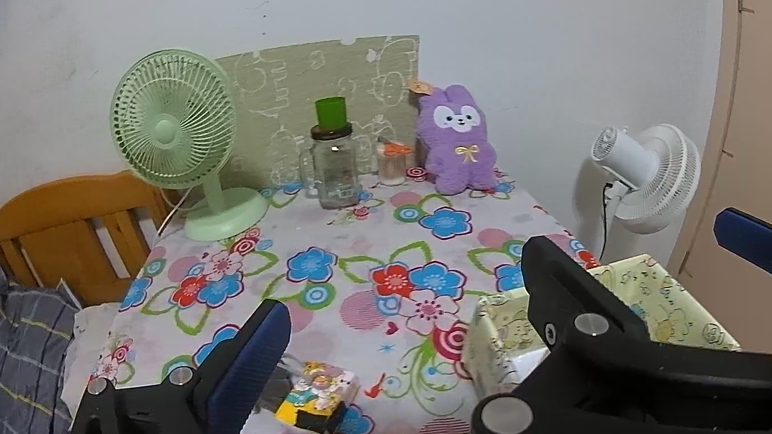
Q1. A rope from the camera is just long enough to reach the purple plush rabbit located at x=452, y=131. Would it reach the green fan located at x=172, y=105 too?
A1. yes

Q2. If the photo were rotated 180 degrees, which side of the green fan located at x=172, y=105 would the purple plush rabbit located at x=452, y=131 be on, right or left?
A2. left

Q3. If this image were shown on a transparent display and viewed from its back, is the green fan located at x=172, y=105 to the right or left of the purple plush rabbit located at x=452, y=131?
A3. right

